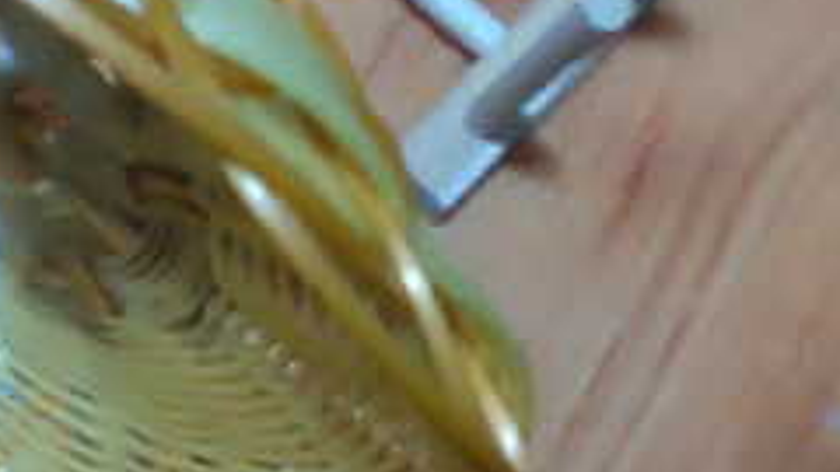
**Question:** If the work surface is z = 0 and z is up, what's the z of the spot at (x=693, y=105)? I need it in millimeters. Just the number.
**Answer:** 0

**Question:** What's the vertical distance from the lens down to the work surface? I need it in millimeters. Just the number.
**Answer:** 375

